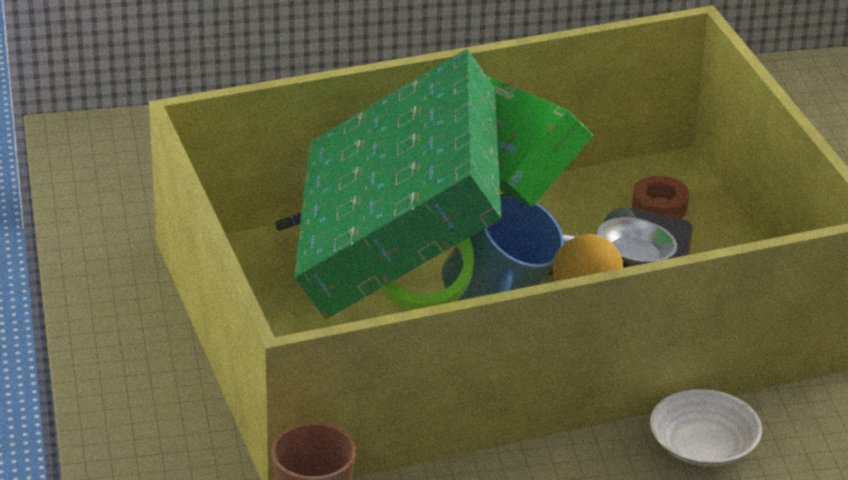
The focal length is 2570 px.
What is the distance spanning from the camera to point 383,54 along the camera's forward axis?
281.4 centimetres

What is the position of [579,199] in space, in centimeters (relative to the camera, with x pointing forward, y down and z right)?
(266.6, -4.2, 16.1)

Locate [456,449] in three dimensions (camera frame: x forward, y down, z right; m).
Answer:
(2.339, 0.191, 0.030)

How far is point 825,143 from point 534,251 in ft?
0.974

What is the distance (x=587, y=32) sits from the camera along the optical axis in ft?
8.574

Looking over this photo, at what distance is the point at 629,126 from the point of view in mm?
2702

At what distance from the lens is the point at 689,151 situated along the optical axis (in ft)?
8.991

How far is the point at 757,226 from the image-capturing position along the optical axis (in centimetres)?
262.7

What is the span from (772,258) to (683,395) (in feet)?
0.514

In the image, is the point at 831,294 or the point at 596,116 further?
the point at 596,116

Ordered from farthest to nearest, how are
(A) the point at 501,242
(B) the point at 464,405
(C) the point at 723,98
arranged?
1. (C) the point at 723,98
2. (A) the point at 501,242
3. (B) the point at 464,405

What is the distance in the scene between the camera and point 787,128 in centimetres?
251.4

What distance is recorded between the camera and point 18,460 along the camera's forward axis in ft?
11.723

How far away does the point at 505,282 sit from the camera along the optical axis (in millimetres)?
2379

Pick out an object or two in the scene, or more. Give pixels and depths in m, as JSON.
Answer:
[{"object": "bowl", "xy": [706, 427], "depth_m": 2.376}]

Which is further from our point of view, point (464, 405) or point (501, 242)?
point (501, 242)

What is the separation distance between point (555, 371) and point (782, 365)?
0.238 metres

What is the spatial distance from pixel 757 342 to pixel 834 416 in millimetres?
101
